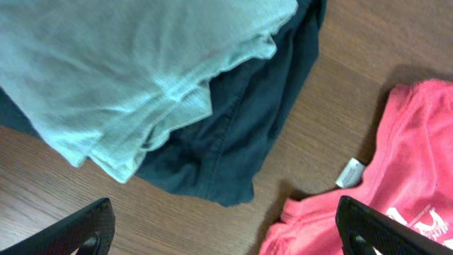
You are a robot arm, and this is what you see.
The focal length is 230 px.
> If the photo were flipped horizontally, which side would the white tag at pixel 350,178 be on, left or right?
left
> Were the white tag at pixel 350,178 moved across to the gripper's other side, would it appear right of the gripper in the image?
no
